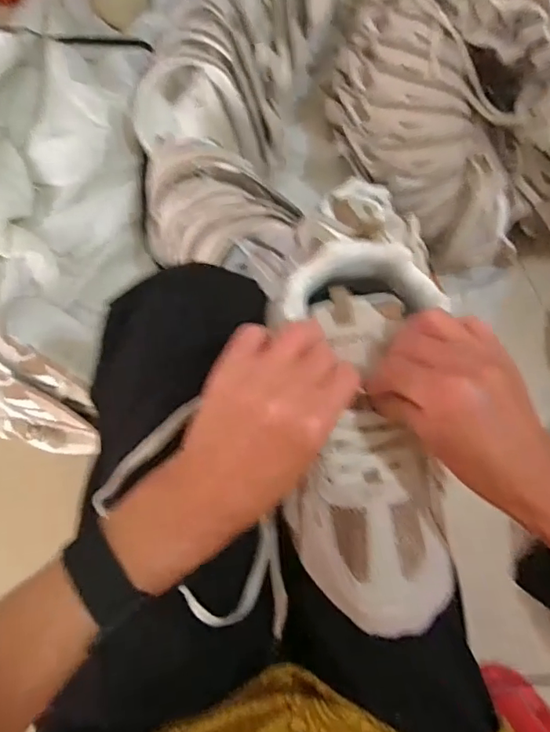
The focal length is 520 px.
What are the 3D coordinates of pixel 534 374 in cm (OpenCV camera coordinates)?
(37.4, 0.7, 77.3)

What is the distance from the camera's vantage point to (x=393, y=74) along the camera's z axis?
2.075 ft

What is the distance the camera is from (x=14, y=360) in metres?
0.587

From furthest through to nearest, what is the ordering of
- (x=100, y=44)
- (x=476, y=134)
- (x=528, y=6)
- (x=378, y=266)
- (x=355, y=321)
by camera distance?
(x=100, y=44) → (x=476, y=134) → (x=528, y=6) → (x=378, y=266) → (x=355, y=321)

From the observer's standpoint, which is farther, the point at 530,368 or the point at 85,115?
the point at 530,368

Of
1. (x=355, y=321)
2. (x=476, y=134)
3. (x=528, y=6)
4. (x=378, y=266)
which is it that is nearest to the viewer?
(x=355, y=321)

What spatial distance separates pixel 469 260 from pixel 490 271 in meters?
0.099

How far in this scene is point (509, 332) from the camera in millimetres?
769

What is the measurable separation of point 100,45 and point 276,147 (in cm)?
33.2

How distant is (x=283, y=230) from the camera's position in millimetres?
640

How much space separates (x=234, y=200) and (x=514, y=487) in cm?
46.9

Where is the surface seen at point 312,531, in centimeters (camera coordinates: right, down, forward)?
(2.3, 10.5, 34.9)

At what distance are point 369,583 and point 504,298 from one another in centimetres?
56.3

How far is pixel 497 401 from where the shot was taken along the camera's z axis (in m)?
0.278

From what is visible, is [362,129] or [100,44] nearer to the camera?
[362,129]

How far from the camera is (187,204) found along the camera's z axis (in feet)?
2.055

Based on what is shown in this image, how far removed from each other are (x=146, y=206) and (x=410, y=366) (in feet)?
1.728

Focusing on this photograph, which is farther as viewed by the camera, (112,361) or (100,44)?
(100,44)

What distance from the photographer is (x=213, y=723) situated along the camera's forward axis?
33.6 cm

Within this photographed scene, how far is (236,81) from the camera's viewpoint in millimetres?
658

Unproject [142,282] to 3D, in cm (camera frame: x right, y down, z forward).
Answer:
(-9.6, -6.2, 36.6)

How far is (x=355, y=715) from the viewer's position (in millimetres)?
343

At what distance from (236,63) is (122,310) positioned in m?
0.468
